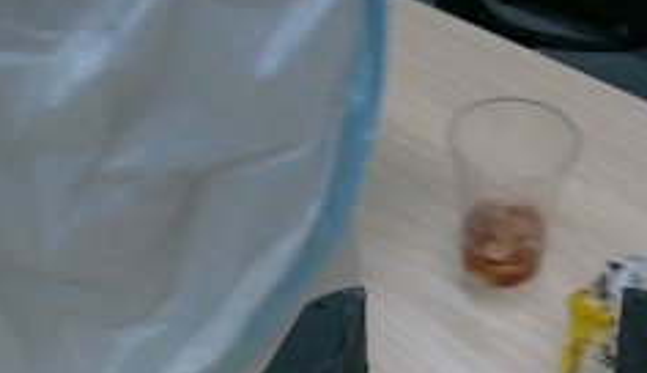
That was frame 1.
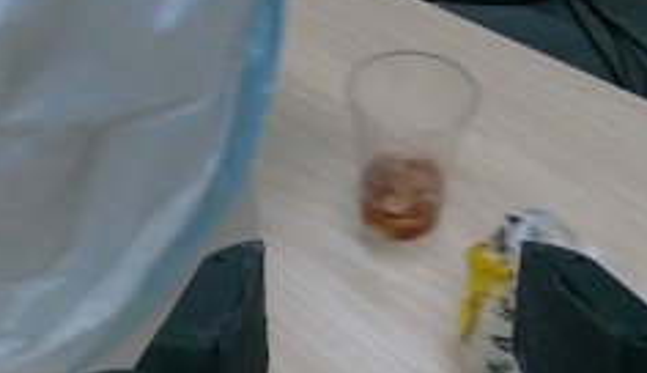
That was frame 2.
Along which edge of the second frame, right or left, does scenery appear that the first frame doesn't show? right
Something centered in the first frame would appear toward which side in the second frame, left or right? left
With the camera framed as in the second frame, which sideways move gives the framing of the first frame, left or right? left
